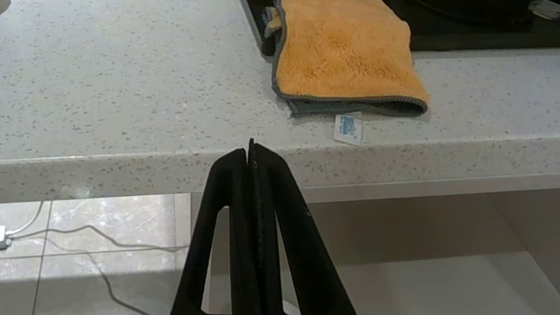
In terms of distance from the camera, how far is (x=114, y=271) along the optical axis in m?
1.24

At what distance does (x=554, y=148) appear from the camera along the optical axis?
0.38 metres

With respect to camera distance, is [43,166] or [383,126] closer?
[43,166]

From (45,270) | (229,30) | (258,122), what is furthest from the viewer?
(45,270)

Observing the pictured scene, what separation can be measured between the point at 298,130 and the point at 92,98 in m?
0.16

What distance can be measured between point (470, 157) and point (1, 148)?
331 millimetres

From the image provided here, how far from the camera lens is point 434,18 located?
48.4 centimetres

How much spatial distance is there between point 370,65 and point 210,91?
0.425 ft

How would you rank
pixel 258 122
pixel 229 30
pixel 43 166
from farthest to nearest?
pixel 229 30, pixel 258 122, pixel 43 166

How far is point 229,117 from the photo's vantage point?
1.142 ft

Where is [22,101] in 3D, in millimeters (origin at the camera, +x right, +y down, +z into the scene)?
(-194, -43, 333)

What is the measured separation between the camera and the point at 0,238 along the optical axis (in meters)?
1.25

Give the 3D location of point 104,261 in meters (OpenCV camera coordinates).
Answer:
(-0.494, 0.293, 1.258)

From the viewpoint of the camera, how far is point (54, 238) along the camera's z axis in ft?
4.20

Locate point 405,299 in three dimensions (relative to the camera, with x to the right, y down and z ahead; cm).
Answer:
(18.1, 20.8, 71.5)

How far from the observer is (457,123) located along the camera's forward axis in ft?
1.21

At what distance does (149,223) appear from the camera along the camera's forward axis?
1.37 m

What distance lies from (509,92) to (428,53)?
0.08 m

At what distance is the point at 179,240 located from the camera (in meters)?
1.34

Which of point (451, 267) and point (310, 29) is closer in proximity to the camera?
point (310, 29)

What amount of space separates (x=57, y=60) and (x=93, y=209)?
1093mm

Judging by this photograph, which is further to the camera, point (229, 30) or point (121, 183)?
point (229, 30)

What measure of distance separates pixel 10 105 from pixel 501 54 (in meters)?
0.42
